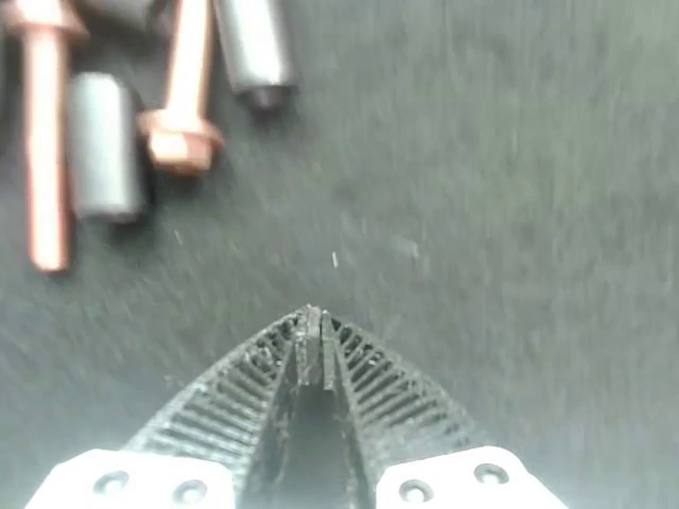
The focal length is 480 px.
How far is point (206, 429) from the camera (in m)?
0.087
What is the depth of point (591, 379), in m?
0.126
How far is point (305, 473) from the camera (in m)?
0.127
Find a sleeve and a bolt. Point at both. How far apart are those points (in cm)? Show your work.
Sleeve: pixel (101, 143), depth ≈ 13.2 cm
Bolt: pixel (186, 106), depth ≈ 13.4 cm
Offset in the image plane ≈ 2.5 cm
Depth offset = 13.4 - 13.2 = 0.2 cm
Total distance = √(offset in the image plane² + depth offset²) = √(2.5² + 0.2²) = 2.5 cm
